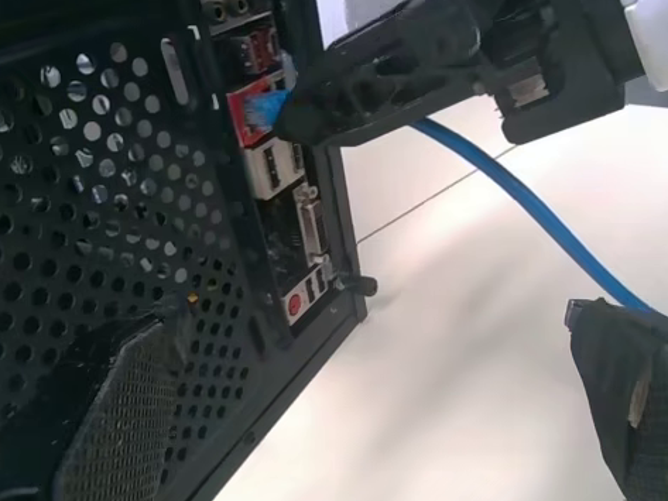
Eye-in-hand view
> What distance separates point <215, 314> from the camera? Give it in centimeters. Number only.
20.5
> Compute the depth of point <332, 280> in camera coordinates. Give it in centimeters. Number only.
27.4
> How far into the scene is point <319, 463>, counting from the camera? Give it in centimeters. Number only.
22.0
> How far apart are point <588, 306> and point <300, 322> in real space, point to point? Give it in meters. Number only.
0.172
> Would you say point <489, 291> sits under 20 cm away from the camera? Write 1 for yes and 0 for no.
0
